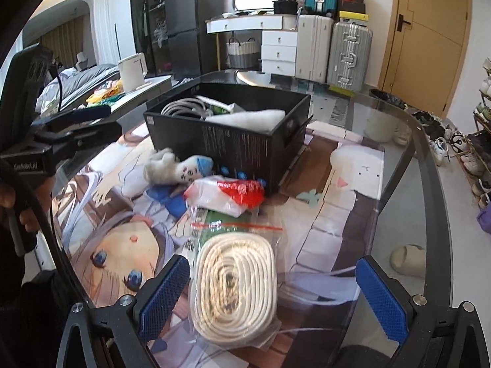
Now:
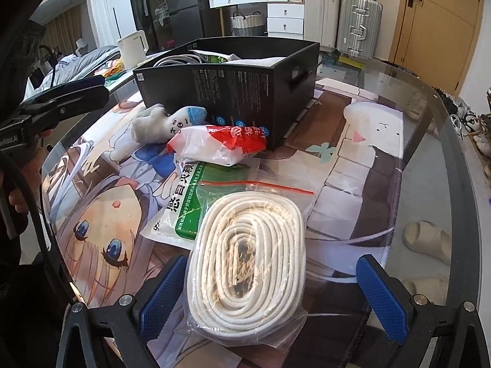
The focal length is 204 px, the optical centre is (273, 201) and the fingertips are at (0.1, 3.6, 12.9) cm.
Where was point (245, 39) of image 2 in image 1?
[244, 88]
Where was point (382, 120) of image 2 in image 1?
[364, 163]
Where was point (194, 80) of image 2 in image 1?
[203, 134]
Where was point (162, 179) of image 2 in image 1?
[175, 219]
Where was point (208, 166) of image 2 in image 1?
[217, 213]
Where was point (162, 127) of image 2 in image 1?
[173, 172]
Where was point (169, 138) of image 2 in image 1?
[180, 183]
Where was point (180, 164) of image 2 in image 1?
[191, 208]
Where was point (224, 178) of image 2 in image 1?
[230, 223]
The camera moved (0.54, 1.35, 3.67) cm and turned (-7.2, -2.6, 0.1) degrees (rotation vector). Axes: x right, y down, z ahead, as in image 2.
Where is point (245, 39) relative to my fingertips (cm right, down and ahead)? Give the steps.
In image 1: (244, 88)
Lens distortion: too large to triangulate
Depth ≈ 19.1 cm
Right of the camera ≈ -3.4 cm
Down from the camera ≈ -20.1 cm
Offset = (right, down, depth) - fingertips = (-3.4, -20.1, 19.1) - (0.1, 3.6, 12.9) = (-3.5, -23.7, 6.2) cm
Would the fingertips close on that exact spot? no
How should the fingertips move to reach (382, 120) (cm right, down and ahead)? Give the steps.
In image 1: (364, 163)
Lens distortion: too large to triangulate
Depth ≈ 20.6 cm
Right of the camera ≈ 13.2 cm
Down from the camera ≈ -9.7 cm
Offset = (right, down, depth) - fingertips = (13.2, -9.7, 20.6) - (0.1, 3.6, 12.9) = (13.1, -13.3, 7.7) cm
Would the fingertips close on that exact spot? no
